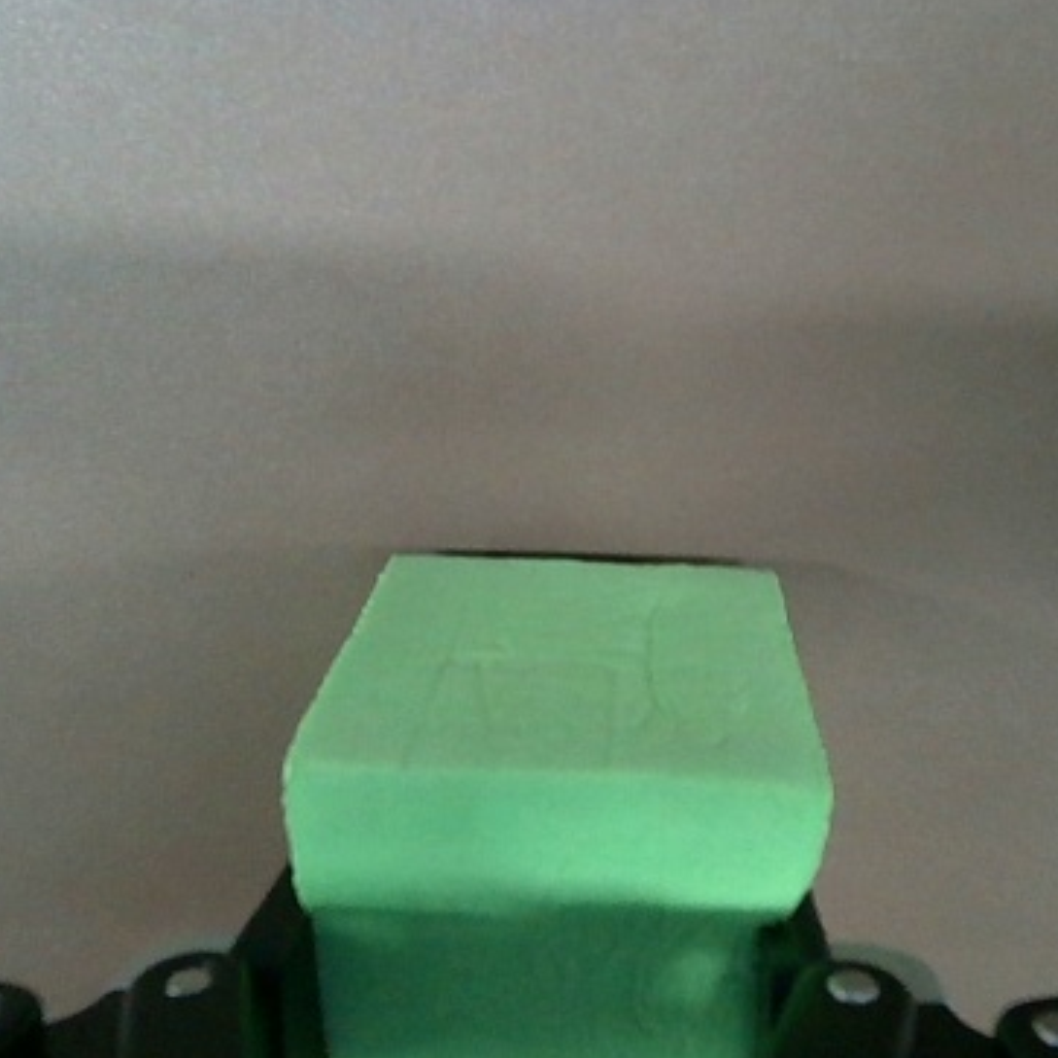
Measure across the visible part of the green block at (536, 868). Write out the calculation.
Physical size ≈ 5.6 cm
Opposite edges: (295, 868), (817, 868)
Size in pixels = 817 − 295 = 522 px
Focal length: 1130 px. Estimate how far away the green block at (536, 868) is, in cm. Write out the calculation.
Depth = focal length × physical size ÷ size in pixels = 1130 × 5.6 ÷ 522 = 12.1 cm
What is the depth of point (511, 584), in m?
0.163
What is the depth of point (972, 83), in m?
0.165
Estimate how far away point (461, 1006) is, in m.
0.127
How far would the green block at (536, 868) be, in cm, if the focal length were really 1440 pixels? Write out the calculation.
Depth = focal length × physical size ÷ size in pixels = 1440 × 5.6 ÷ 522 = 15.4 cm
